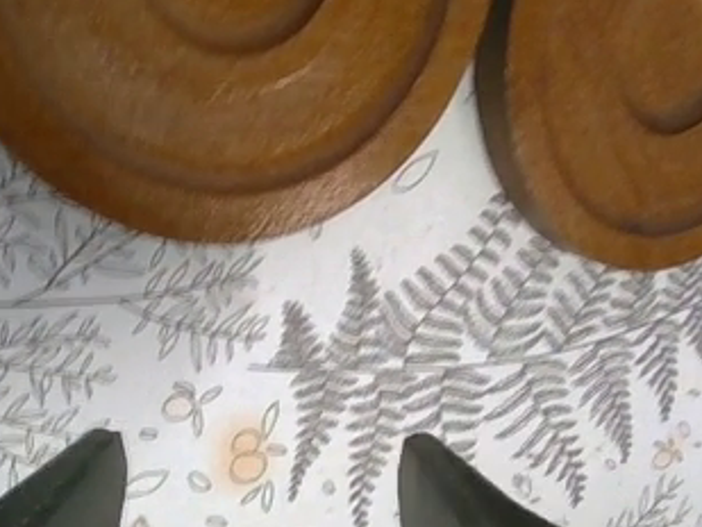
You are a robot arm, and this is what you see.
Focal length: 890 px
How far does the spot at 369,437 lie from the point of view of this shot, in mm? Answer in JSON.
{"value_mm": 212}

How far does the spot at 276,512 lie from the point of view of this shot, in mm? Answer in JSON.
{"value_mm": 204}

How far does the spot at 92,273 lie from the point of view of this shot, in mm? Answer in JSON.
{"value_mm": 168}

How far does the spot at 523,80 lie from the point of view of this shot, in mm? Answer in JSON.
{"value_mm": 193}

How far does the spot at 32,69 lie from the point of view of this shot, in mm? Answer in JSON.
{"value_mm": 142}

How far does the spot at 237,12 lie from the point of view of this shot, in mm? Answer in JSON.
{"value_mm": 161}

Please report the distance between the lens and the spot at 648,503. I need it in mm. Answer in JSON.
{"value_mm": 273}

